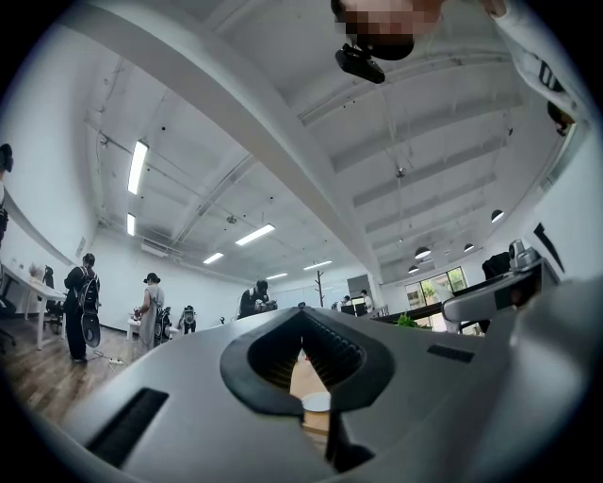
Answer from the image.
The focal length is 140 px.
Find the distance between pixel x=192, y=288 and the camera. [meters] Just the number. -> 4.951
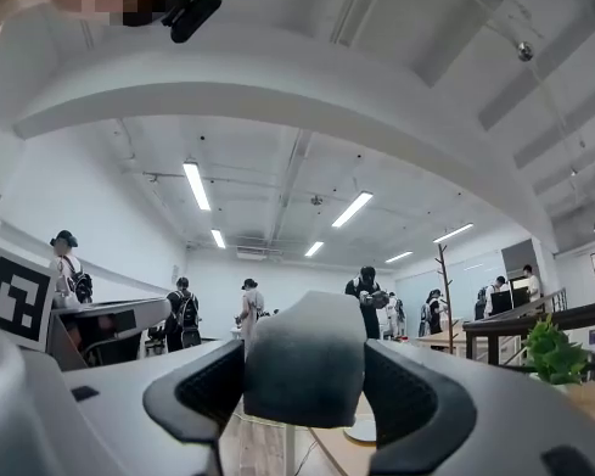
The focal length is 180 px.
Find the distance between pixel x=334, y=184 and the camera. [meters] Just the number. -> 3.923
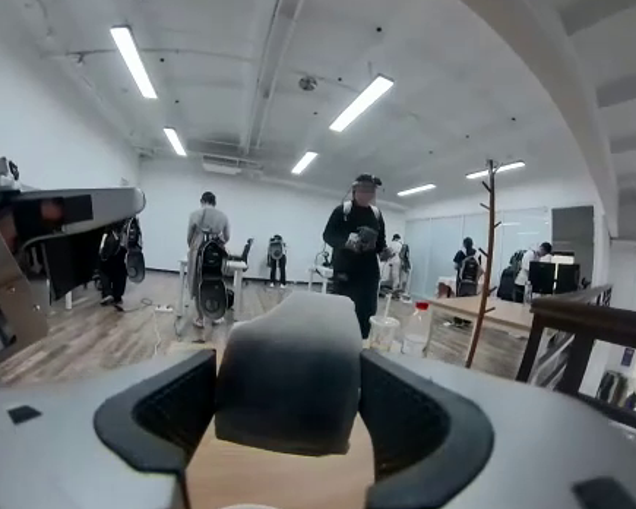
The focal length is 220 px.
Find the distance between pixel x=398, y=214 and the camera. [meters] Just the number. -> 7.034
